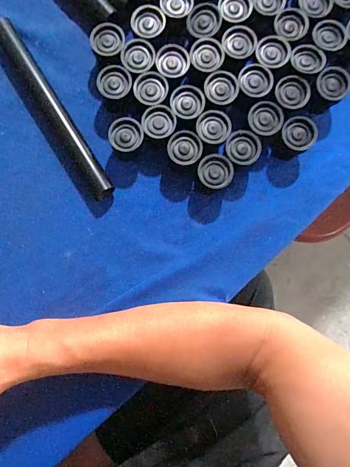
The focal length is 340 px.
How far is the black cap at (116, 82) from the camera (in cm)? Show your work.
Edge pixels: (95, 82), (132, 82)
Physical span ≈ 4.0 cm
Span in the image = 132 − 95 = 37 px
Distance from the camera = focal length × physical span / span in the image = 340 × 4.0 / 37 = 36.8 cm
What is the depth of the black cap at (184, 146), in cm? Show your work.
Edge pixels: (166, 148), (203, 148)
Physical span ≈ 3.9 cm
Span in the image = 203 − 166 = 37 px
Distance from the camera = focal length × physical span / span in the image = 340 × 3.9 / 37 = 35.8 cm
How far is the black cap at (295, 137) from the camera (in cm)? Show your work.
Edge pixels: (274, 137), (318, 137)
Physical span ≈ 4.6 cm
Span in the image = 318 − 274 = 44 px
Distance from the camera = focal length × physical span / span in the image = 340 × 4.6 / 44 = 35.5 cm
